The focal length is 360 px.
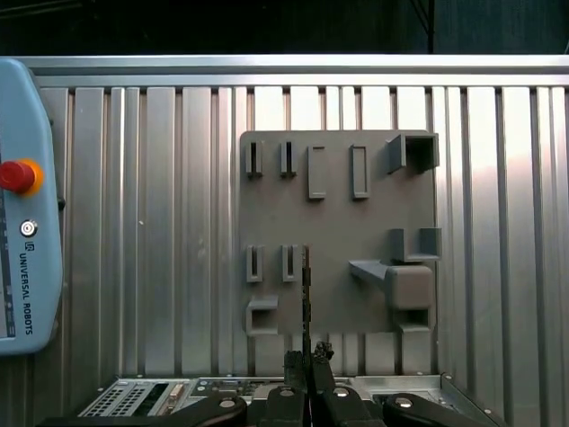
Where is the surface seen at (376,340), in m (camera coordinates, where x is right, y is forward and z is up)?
(0.099, 0.381, -0.137)

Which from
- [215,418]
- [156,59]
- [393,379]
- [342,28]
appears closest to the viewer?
[215,418]

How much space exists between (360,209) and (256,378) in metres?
0.208

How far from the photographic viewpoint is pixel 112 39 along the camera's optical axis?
4.028ft

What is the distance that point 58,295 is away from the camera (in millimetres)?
348

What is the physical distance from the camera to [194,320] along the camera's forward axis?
1.242ft

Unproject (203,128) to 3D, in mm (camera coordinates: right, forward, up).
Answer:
(-88, 390, 93)

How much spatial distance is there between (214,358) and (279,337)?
0.072m

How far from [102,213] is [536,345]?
1.611 feet

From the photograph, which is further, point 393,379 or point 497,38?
point 497,38

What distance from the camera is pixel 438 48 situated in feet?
4.123

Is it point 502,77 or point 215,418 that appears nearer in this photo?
point 215,418

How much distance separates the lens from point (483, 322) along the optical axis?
0.382m

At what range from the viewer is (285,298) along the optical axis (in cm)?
37.6

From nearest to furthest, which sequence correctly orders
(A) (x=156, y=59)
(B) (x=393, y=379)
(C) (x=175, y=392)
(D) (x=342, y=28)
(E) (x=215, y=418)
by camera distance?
(E) (x=215, y=418)
(C) (x=175, y=392)
(B) (x=393, y=379)
(A) (x=156, y=59)
(D) (x=342, y=28)

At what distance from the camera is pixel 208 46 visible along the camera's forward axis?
1.234m

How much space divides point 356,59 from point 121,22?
3.819 feet

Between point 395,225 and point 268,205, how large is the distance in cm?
13.8

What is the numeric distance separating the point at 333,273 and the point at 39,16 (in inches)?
49.51

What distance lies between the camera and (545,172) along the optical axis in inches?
15.46

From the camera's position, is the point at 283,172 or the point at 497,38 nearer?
the point at 283,172

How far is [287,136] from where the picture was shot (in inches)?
15.15

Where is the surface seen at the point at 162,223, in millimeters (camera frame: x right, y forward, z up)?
(-132, 383, -11)
